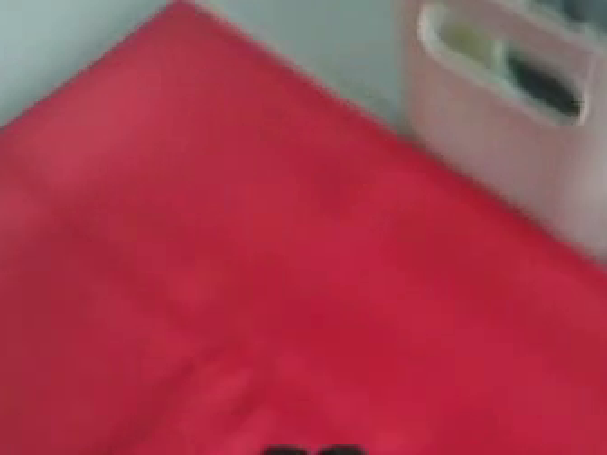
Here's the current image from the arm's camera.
does the camera sit more than 300 mm from the surface at (367, 147)

Yes.

what is the distance from camera to the surface at (226, 105) minus the distance to the surface at (373, 360)
Give it in mm.

92

What depth does the camera see the surface at (217, 268) at, in mm?

417

How far does the surface at (6, 342) lie from the point of view of this shot, in mm?

404

How far is the surface at (38, 27) from where the picture was taken, in mm?

539

Camera distance of the surface at (521, 334), in mm?

381

